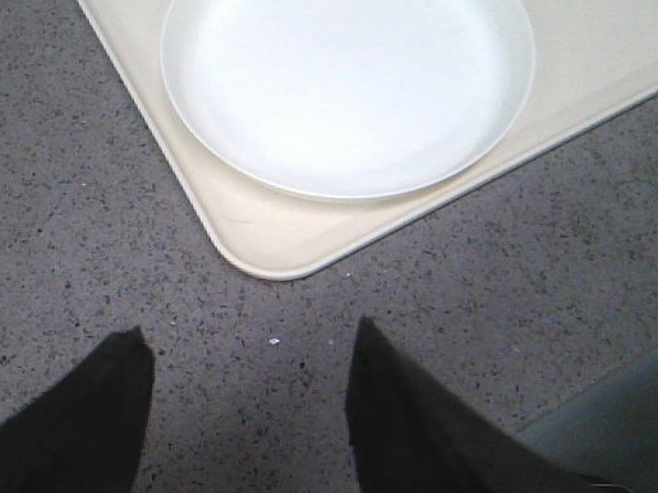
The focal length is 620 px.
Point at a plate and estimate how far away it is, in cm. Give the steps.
Position in the image: (344, 78)
Edges: (164, 78), (532, 78)
Size in the image = 532 - 164 = 368 px
Actual size ≈ 17.9 cm
Distance = focal length * actual size / size in the image = 620 * 17.9 / 368 = 30.2 cm
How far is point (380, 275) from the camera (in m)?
0.280
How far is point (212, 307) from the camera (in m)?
0.277
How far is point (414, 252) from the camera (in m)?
0.283
